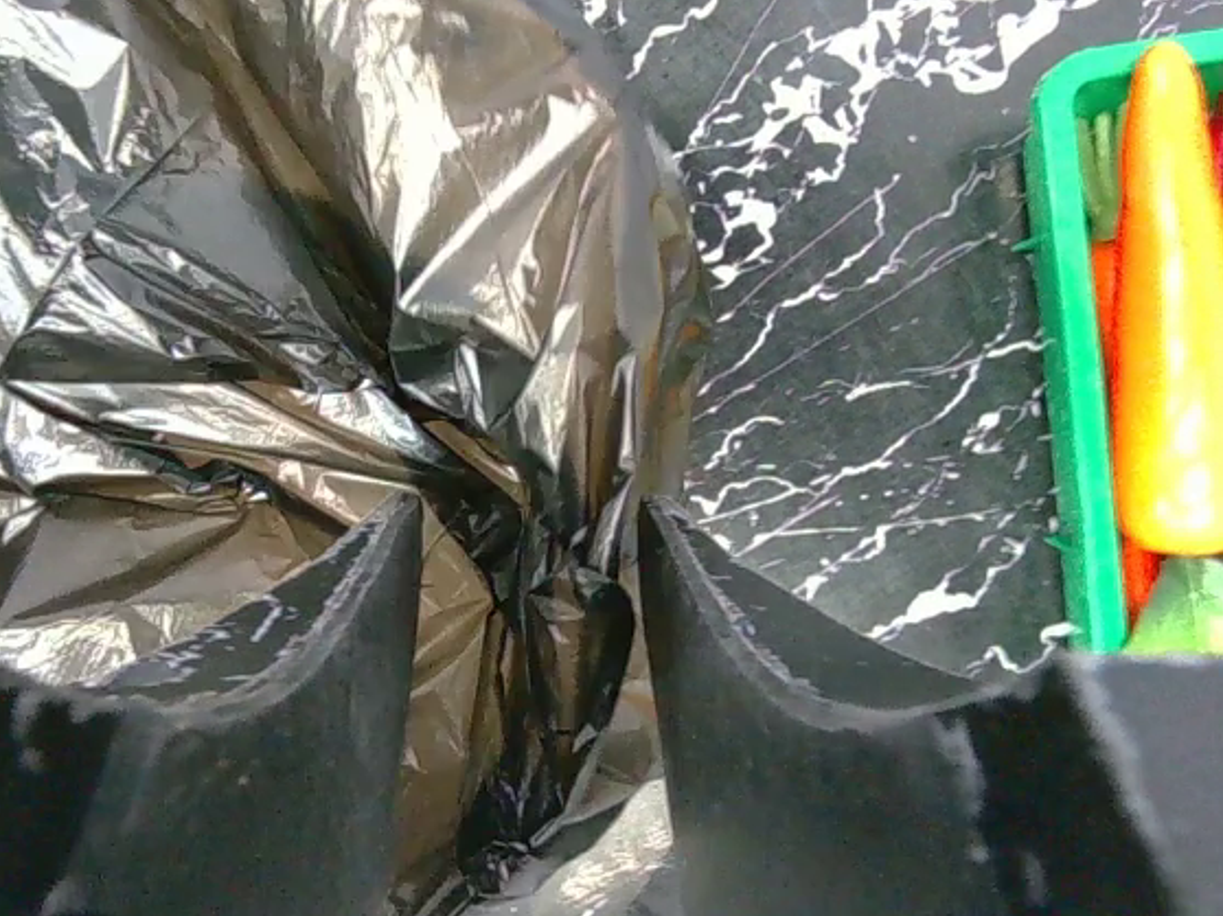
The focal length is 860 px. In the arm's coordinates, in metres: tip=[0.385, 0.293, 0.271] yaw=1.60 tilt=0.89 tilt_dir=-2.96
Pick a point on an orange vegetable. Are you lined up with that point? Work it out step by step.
Orange vegetable: at (1175, 321)
Spot straight below the gripper: (533, 517)
Error right in the image ~ 0.189 m
Error up in the image ~ 0.047 m
Image right, in the arm's axes = (cos(yaw), sin(yaw)) = (cos(1.60), sin(1.60)) = (-0.029, 1.000)
Image up, in the arm's axes = (-sin(yaw), cos(yaw)) = (-1.000, -0.029)
Move = error right * image right + error up * image up = 0.189 * (-0.029, 1.000) + 0.047 * (-1.000, -0.029) = (-0.052, 0.188) m
Target = tip + move = (0.385, 0.293) + (-0.052, 0.188) = (0.333, 0.481) m
Distance to move = sqrt((-0.052)**2 + 0.188**2) = 0.195 m
Lined up (within 0.02 m)? 0.195 >= 0.02, so no
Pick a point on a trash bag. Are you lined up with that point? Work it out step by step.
Trash bag: at (259, 211)
Spot straight below the gripper: (533, 517)
Error right in the image ~ -0.045 m
Error up in the image ~ 0.052 m
Image right, in the arm's axes = (cos(yaw), sin(yaw)) = (cos(1.60), sin(1.60)) = (-0.029, 1.000)
Image up, in the arm's axes = (-sin(yaw), cos(yaw)) = (-1.000, -0.029)
Move = error right * image right + error up * image up = -0.045 * (-0.029, 1.000) + 0.052 * (-1.000, -0.029) = (-0.051, -0.047) m
Target = tip + move = (0.385, 0.293) + (-0.051, -0.047) = (0.334, 0.246) m
Distance to move = sqrt((-0.051)**2 + (-0.047)**2) = 0.069 m
Lined up (within 0.02 m)? 0.069 >= 0.02, so no
